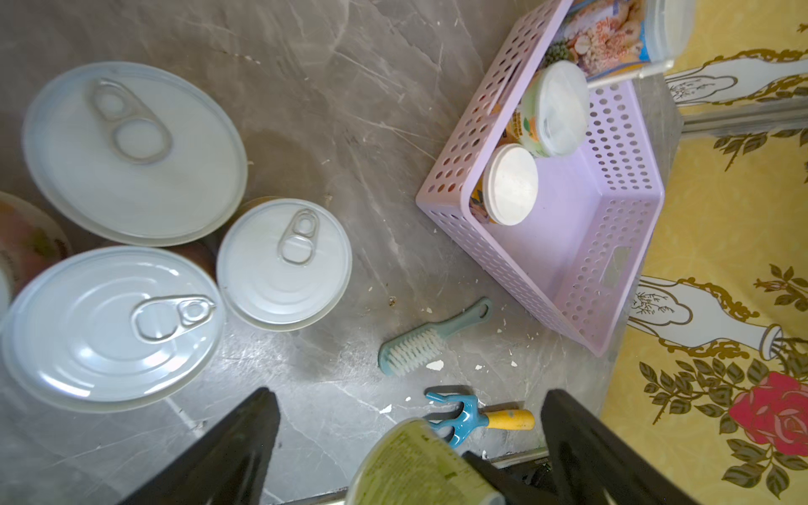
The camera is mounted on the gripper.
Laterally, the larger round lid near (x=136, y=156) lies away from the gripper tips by 0.121 m left.
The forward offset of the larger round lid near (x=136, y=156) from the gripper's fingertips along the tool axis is 0.067 m.
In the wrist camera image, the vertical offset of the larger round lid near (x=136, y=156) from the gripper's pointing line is 0.064 m up.
